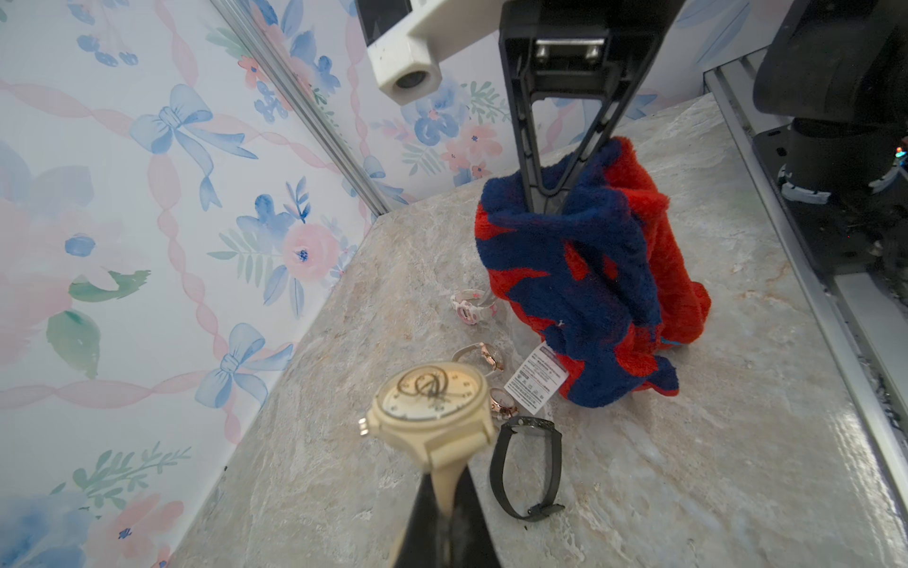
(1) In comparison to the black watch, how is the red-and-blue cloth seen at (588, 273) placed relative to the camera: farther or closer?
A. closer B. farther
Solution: A
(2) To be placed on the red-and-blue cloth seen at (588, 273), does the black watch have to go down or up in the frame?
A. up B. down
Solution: A
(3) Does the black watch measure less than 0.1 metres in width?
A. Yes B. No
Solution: A
